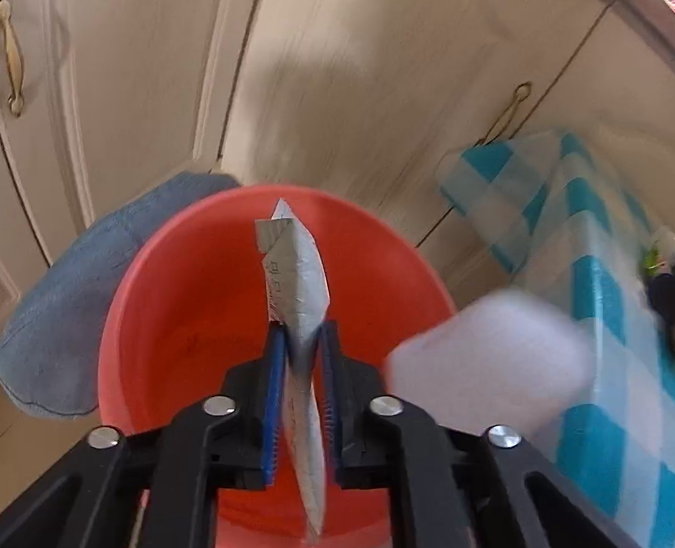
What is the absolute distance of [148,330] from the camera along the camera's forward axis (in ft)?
0.635

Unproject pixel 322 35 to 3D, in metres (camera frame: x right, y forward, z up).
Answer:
(-0.015, 0.462, 0.335)

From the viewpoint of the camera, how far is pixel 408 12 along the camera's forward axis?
1.280ft

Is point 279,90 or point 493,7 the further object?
point 279,90

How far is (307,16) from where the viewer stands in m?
0.448

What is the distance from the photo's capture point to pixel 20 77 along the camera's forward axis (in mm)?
216

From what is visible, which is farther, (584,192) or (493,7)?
(493,7)

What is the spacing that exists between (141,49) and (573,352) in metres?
0.495

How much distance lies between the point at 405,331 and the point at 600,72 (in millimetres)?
385

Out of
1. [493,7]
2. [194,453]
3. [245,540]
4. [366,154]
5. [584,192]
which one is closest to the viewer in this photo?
[194,453]

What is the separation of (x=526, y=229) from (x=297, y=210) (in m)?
0.332

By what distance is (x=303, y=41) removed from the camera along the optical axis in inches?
18.87

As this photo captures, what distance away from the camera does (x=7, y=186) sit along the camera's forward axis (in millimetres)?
289

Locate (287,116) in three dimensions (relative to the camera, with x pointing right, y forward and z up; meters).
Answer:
(-0.080, 0.590, 0.260)

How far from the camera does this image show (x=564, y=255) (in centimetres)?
24.3

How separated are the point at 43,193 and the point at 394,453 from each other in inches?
18.85

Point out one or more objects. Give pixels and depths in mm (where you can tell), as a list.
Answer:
- blue cloth (74,316): 192 mm
- red bucket (186,303)
- white plastic packet (304,278)

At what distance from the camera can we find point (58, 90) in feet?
0.911
